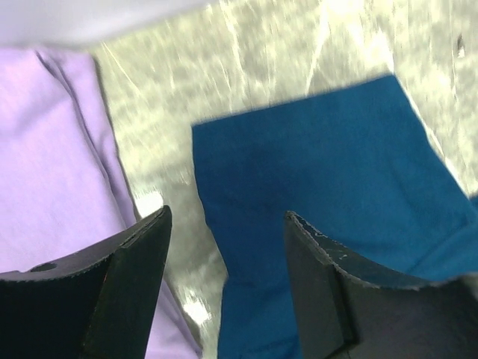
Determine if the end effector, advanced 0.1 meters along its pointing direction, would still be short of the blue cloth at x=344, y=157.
No.
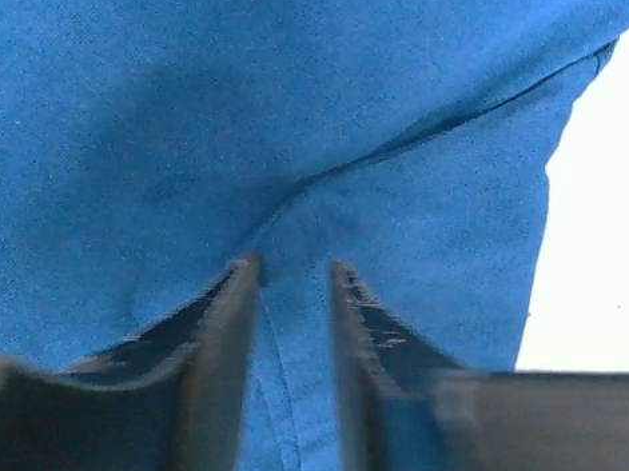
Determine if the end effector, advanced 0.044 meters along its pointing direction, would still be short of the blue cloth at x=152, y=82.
No.
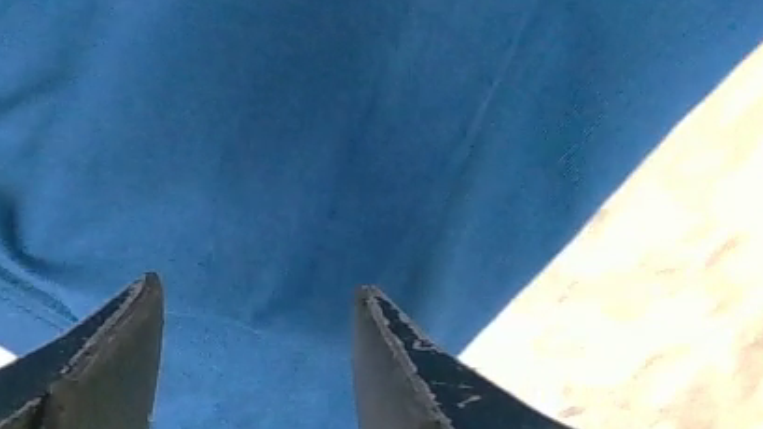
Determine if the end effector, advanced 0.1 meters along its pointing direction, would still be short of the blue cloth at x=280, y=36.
No.
